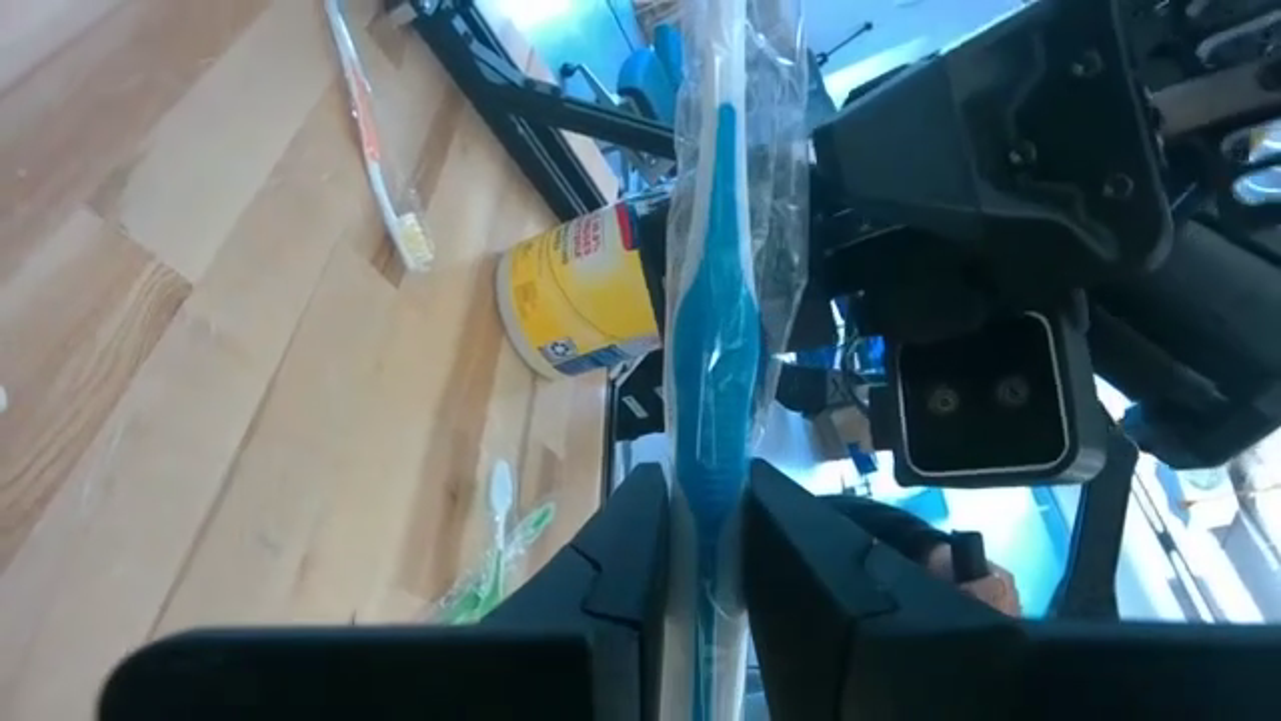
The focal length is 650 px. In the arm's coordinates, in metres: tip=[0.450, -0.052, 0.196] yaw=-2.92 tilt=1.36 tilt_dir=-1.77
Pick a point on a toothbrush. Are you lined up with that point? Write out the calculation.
Toothbrush: pixel (713, 357)
Going straight down, the gripper lands at: (28, 673)
Gap right in the image ≈ -0.026 m, ignoring height (the point only appears right of the landing spot because of the viewpoint)
Gap up in the image ≈ 0.001 m
Image right, in the arm's axes = (cos(yaw), sin(yaw)) = (cos(-2.92), sin(-2.92)) = (-0.976, -0.220)
Image up, in the arm's axes = (-sin(yaw), cos(yaw)) = (0.220, -0.976)
Move = gap right × image right + gap up × image up = -0.026 × (-0.976, -0.220) + 0.001 × (0.220, -0.976) = (0.026, 0.005) m
New position = tip + move = (0.450, -0.052) + (0.026, 0.005) = (0.476, -0.047) m
Distance to move = √(0.026² + 0.005²) = 0.026 m
Lined up (within 0.02 m)? 0.026 ≥ 0.02, so no
